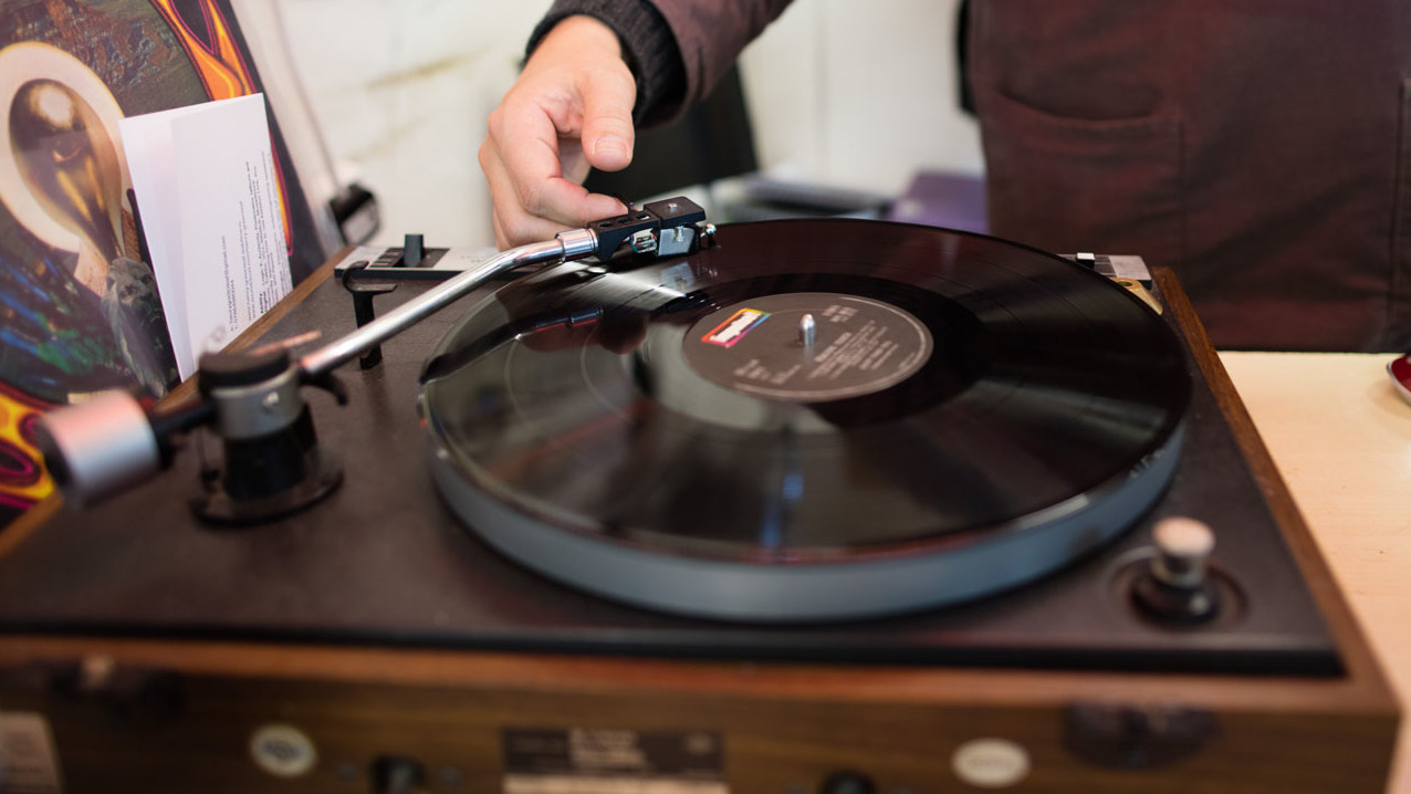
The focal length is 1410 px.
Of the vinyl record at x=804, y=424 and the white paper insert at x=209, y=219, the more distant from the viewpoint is the white paper insert.
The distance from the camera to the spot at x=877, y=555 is 47.3 cm.
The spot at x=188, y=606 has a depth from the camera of 50.6 cm.
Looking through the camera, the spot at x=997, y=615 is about 48.6 cm away.
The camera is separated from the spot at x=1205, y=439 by 57.2 cm.
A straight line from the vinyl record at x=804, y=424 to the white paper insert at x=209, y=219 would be 34.2 cm long.
